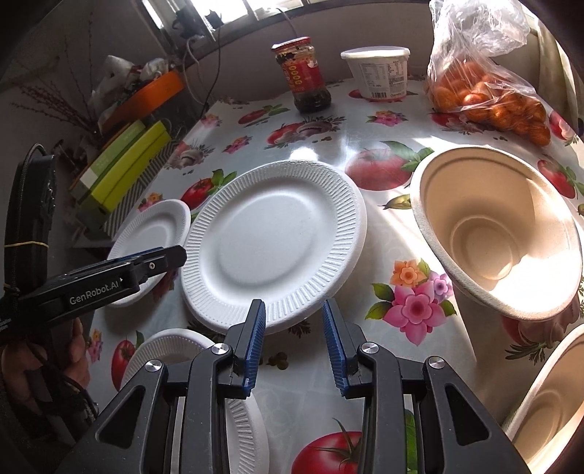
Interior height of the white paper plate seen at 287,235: 18 mm
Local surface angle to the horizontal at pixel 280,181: 24 deg
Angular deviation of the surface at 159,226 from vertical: 83 deg
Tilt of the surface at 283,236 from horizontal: 2 deg
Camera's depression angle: 48 deg
